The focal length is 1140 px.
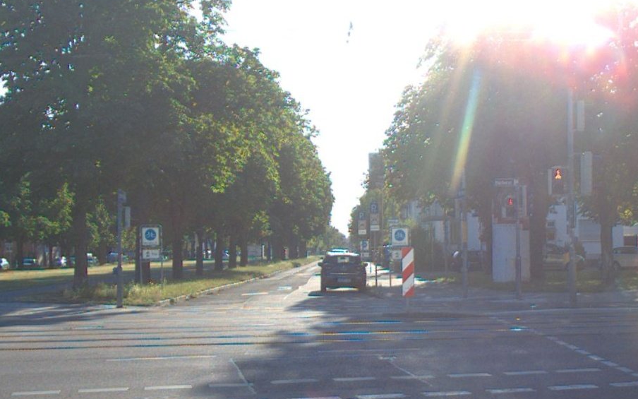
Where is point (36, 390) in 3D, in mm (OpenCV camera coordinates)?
(-3139, 2026, 12887)

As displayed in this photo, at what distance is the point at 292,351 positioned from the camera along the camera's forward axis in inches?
631

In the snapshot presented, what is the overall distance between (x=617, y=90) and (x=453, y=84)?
49.7 feet

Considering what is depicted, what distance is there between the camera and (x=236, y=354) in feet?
51.9

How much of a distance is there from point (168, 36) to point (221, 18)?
3.25 metres

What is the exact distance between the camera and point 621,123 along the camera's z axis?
3171 centimetres

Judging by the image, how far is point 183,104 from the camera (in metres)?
45.9

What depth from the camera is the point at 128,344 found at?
1819 centimetres

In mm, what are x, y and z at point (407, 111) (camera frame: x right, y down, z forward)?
(4357, -4090, 56101)

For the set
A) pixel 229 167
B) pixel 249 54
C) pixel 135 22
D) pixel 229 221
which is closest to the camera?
pixel 135 22

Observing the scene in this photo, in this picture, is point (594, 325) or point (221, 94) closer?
point (594, 325)

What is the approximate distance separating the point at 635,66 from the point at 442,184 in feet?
60.6

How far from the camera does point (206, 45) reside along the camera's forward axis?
48255 mm

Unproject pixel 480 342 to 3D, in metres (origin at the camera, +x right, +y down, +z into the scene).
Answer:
(2.42, 2.04, 16.88)

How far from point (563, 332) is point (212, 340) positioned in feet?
18.6

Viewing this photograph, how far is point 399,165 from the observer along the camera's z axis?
46.4 metres

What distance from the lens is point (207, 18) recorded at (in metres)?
49.7

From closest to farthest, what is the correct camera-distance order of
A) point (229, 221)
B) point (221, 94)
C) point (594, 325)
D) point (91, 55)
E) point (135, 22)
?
point (594, 325)
point (91, 55)
point (135, 22)
point (221, 94)
point (229, 221)

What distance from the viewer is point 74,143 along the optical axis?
36.0m

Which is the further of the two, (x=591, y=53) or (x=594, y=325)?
(x=591, y=53)

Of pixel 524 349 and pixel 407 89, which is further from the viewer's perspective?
pixel 407 89

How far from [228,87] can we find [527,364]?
39.0 metres

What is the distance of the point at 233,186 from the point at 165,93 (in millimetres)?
29585
